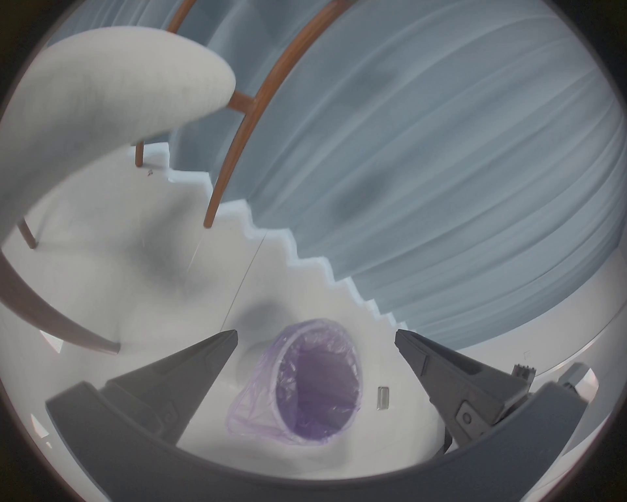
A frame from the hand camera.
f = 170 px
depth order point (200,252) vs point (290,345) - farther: point (200,252)
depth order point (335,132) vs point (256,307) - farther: point (256,307)
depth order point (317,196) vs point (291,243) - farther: point (291,243)
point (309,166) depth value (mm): 396
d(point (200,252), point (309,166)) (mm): 383
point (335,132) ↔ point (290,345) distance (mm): 430
